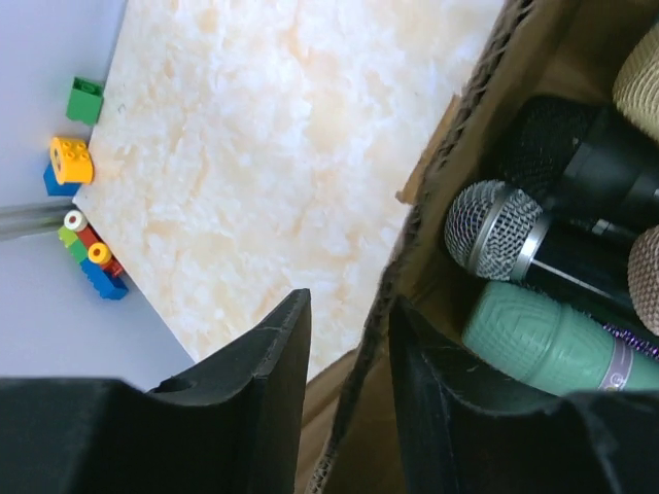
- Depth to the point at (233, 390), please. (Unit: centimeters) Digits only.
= 6.9
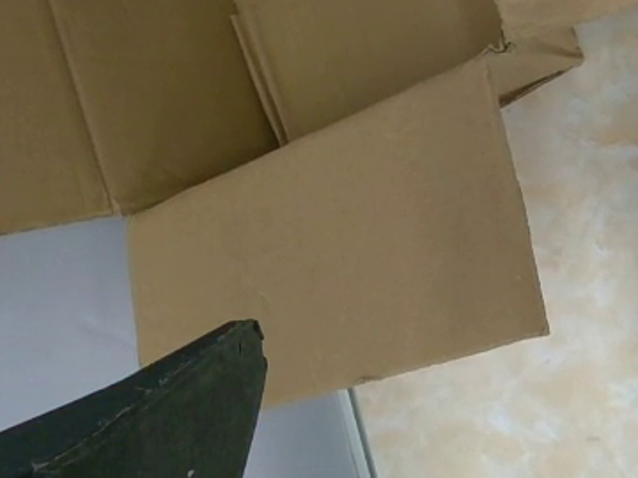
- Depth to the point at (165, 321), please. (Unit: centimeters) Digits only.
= 35.0
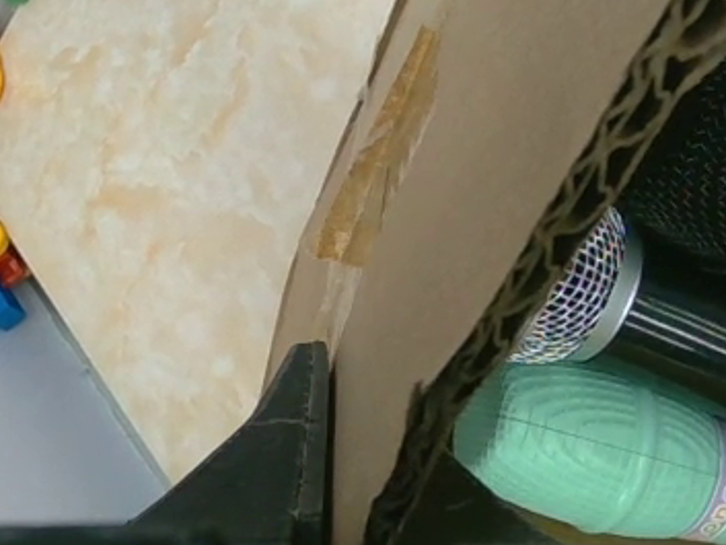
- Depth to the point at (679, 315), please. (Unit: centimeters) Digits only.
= 20.9
